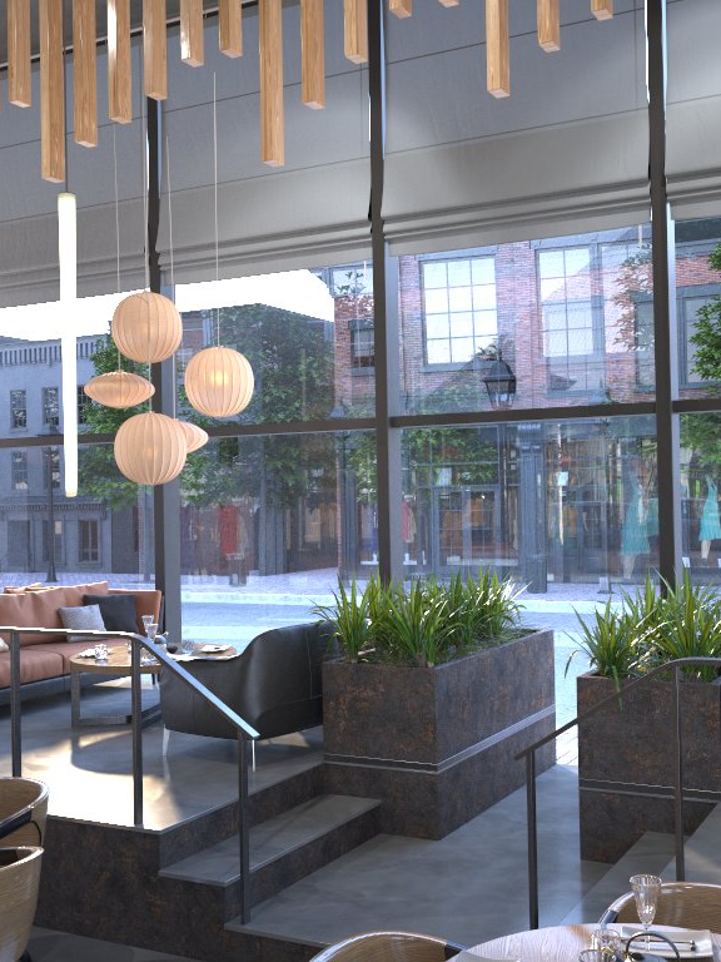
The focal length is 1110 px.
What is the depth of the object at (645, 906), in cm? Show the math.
Endpoints: (635, 875), (649, 929)
Physical size ≈ 14.6 cm
Size in the image = √((649 - 635)² + (929 - 875)²) = 56 px
Distance from the camera = focal length · physical size / size in the image = 1110 · 14.6 / 56 = 289.4 cm
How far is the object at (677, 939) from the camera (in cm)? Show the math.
Endpoints: (622, 942), (712, 942)
Physical size ≈ 24.1 cm
Size in the image = 712 - 622 = 90 px
Distance from the camera = focal length · physical size / size in the image = 1110 · 24.1 / 90 = 297.2 cm
